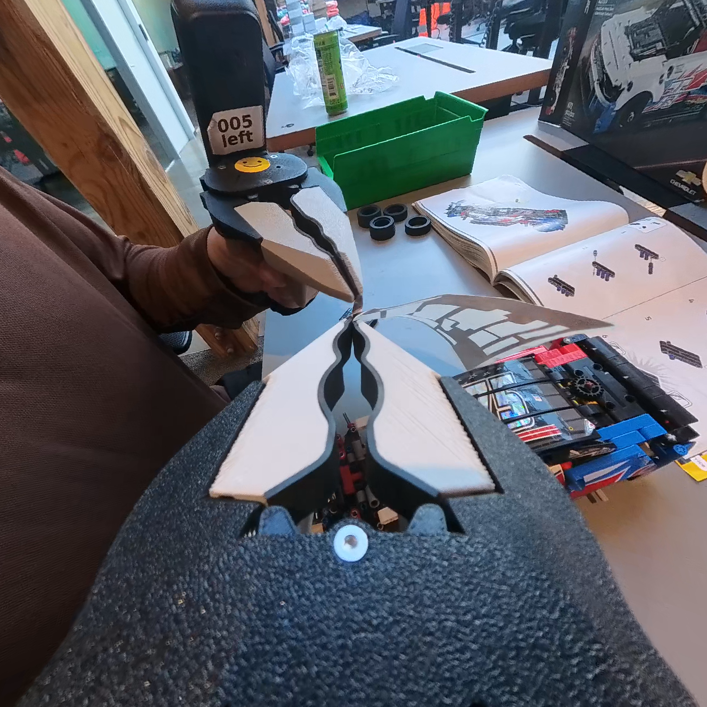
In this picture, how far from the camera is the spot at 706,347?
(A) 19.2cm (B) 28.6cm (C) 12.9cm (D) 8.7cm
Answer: B
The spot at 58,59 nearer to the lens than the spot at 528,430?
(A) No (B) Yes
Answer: A
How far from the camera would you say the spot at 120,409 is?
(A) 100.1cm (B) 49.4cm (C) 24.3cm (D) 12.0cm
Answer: C
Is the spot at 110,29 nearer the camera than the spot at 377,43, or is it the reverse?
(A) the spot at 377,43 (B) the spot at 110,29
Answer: A
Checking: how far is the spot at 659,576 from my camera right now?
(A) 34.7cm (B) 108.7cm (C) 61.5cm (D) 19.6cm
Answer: D
